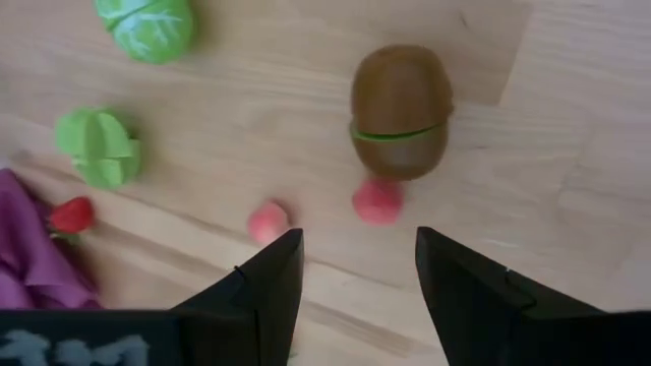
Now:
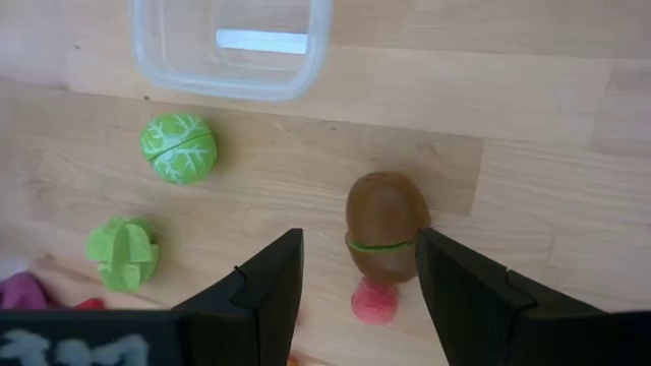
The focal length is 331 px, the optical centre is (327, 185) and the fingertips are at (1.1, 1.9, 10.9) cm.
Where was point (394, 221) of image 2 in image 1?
[411, 104]
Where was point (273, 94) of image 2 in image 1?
out of view
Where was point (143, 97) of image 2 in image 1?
out of view
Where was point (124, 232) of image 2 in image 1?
[96, 122]
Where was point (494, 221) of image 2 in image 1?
[525, 112]
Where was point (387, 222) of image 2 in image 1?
[401, 105]
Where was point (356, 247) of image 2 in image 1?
[362, 137]
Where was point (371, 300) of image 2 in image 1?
[375, 199]
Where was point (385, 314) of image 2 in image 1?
[388, 214]
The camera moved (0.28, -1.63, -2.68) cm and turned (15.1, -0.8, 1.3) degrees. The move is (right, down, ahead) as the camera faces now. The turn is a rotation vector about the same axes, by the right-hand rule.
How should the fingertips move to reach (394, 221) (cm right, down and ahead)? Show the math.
Same point in image 1: (411, 104)
Lens distortion: small
Without the rotation = (411, 104) rotated by (-15.1, 0.8, -1.3) degrees = (413, 191)
Disparity in y = 191 - 221 = -30 px
Pixels from centre = 191 - 185 = 6 px
Depth = (focal length * move down - pixels from centre * move ahead) / disparity = (331 * (-1.63) - 6 * (-2.68)) / (-30) = (-539.53 - (-16.08)) / (-30) = -523.45 / (-30) = 17.4 cm
Right of the camera = (x - centre x) * depth / focal length = (394 - 327) * 17.4 / 331 = 3.5 cm
Down from the camera = (y - centre y) * depth / focal length = (221 - 185) * 17.4 / 331 = 1.9 cm
From the fingertips = (right, down, depth) - fingertips = (3.5, 1.9, 17.4) - (1.1, 1.9, 10.9) = (2.4, 0.0, 6.5) cm
Between the fingers? no
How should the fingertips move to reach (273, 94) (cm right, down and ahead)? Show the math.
Same point in image 1: out of view, so can't triangulate
Depth ≈ 17.1 cm
Right of the camera = (x - centre x) * depth / focal length = (273 - 327) * 17.1 / 331 = -2.8 cm
Down from the camera = (y - centre y) * depth / focal length = (94 - 185) * 17.1 / 331 = -4.7 cm
From the fingertips = (right, down, depth) - fingertips = (-2.8, -4.7, 17.1) - (1.1, 1.9, 10.9) = (-3.9, -6.6, 6.2) cm
Between the fingers? no
